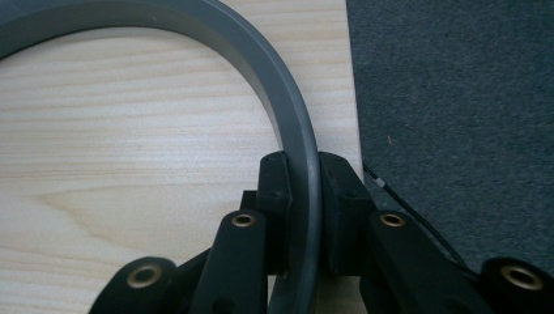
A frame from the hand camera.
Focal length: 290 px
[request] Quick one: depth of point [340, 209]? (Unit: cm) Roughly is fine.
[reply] Point [340, 209] sits about 7 centimetres away.
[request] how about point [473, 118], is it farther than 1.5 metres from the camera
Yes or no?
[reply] No
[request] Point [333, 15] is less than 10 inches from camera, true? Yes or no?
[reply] Yes
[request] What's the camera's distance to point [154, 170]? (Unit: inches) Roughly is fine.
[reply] About 5 inches.
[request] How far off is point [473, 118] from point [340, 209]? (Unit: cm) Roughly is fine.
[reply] I get 93 centimetres.
